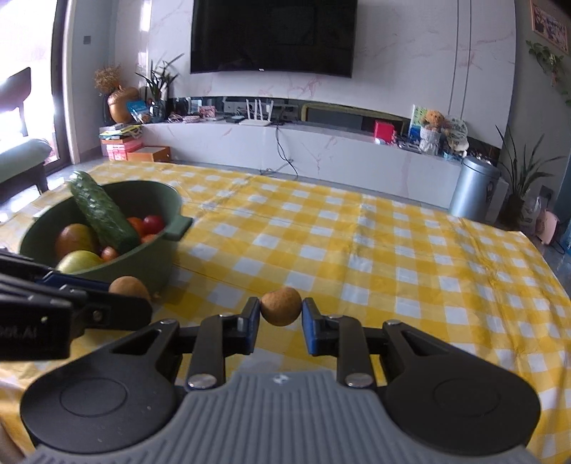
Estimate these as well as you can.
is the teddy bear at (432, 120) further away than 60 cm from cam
Yep.
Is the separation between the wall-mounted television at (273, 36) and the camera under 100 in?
Yep.
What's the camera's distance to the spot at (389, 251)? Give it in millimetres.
Looks like 352 mm.
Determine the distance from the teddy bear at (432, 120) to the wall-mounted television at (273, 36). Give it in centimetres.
About 119.3 cm.
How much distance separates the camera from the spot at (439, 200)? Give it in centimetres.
Looks like 150.9 cm.
